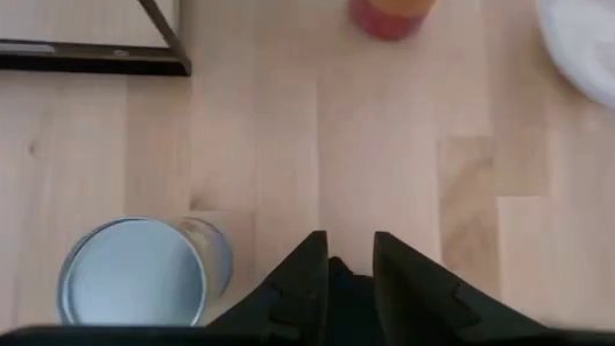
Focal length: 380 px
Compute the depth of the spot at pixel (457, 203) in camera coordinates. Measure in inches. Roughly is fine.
Depth: 11 inches.
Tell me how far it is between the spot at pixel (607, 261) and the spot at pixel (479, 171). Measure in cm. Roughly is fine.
roughly 13 centimeters
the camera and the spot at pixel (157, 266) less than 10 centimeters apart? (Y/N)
N.
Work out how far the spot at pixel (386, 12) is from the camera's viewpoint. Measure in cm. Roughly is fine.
27 centimeters or so.
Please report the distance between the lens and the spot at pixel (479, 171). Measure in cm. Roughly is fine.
Maybe 30 centimeters.
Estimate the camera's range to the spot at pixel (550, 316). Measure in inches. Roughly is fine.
I'd estimate 11 inches.
